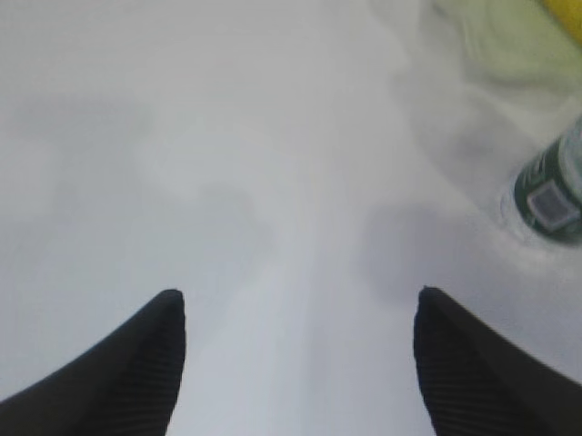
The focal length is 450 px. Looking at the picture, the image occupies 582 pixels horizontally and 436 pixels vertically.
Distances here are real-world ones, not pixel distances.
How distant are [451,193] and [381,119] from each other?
0.229 ft

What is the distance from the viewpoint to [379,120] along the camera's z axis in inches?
12.36

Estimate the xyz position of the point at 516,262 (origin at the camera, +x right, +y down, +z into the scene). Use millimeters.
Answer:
(138, 37, 277)

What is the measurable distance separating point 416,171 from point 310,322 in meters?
0.12

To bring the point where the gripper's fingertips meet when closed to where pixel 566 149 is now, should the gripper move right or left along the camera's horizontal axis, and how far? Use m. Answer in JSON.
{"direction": "right", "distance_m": 0.125}

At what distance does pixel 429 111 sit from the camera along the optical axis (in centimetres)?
31.3

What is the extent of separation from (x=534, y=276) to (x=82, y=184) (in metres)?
0.30

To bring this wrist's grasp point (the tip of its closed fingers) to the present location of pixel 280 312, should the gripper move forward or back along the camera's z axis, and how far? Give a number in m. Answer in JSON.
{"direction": "forward", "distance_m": 0.157}

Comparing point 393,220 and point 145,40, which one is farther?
point 145,40

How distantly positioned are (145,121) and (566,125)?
291 millimetres

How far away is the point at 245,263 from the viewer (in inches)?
11.37

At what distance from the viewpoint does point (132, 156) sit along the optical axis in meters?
0.32

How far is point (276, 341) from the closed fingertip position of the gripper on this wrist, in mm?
162

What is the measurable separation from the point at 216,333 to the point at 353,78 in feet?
0.66

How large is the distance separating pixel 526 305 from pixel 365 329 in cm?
9.6

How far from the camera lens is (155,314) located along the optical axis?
0.10m

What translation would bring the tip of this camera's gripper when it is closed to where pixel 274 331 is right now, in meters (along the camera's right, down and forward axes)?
(-0.013, 0.047, 0.154)

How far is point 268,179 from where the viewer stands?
1.004ft

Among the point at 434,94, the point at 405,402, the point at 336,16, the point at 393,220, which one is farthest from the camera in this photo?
the point at 336,16

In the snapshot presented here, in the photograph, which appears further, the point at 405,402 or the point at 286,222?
the point at 286,222

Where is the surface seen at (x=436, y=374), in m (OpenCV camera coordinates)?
(0.033, 0.039, 0.104)

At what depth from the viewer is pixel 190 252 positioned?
0.29 metres

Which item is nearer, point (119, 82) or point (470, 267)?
point (470, 267)

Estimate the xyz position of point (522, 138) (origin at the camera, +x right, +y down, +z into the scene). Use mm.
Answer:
(155, -43, 302)

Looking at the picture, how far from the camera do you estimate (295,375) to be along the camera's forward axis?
0.27 metres

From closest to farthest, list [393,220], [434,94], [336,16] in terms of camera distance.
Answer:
[393,220] < [434,94] < [336,16]

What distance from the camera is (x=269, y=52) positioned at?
0.34 metres
